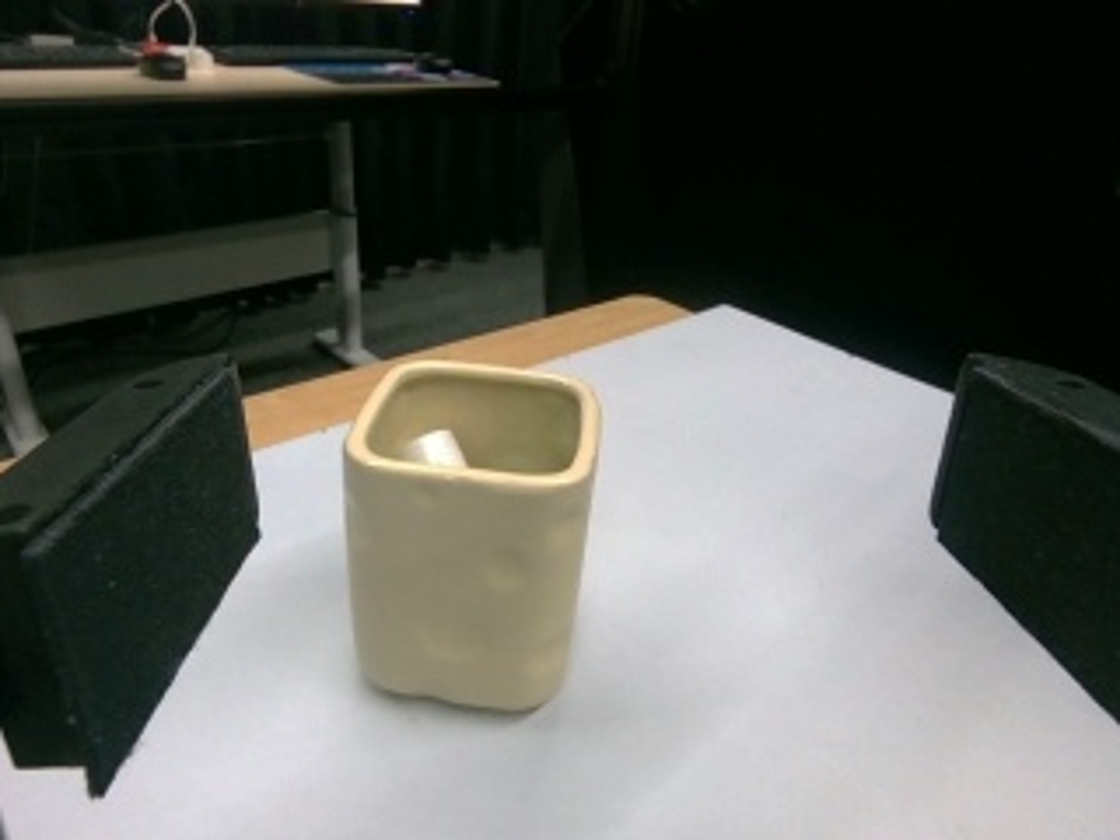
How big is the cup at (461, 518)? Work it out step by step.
Actual size ≈ 12.6 cm
Edges: (437, 698), (482, 365)
Size in the image = √((482 − 437)² + (698 − 365)²) = 336 px
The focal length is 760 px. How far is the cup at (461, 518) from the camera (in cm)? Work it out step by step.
Depth = focal length × actual size ÷ size in the image = 760 × 12.6 ÷ 336 = 28.5 cm
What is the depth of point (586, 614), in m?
0.338
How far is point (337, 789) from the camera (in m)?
0.257
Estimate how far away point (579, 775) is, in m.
0.267
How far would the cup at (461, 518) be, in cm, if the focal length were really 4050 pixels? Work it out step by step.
Depth = focal length × actual size ÷ size in the image = 4050 × 12.6 ÷ 336 = 151.9 cm
